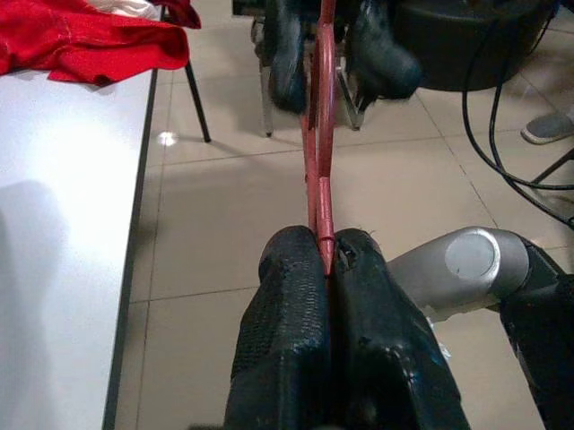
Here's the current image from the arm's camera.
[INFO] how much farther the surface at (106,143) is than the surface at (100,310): 11.3 cm
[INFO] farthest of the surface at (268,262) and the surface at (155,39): The surface at (155,39)
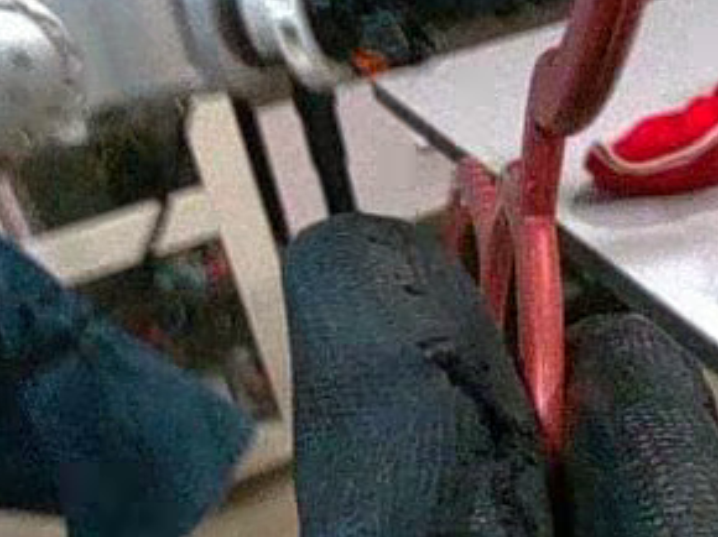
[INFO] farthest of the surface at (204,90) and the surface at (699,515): The surface at (204,90)
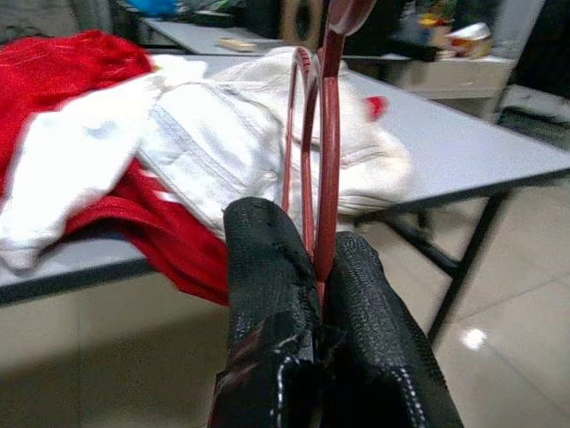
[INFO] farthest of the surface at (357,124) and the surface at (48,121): The surface at (357,124)
